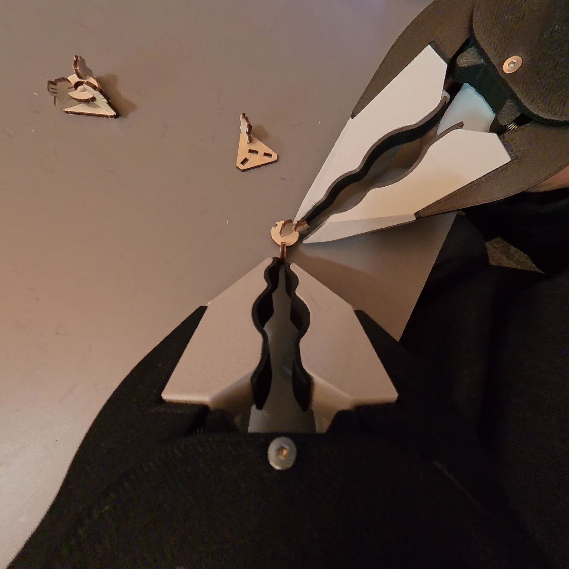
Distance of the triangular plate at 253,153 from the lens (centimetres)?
16.7
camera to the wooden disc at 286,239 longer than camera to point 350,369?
yes
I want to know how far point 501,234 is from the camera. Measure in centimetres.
24.3
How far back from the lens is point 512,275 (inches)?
7.6
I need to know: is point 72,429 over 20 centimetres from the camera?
no
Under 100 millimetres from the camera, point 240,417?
yes
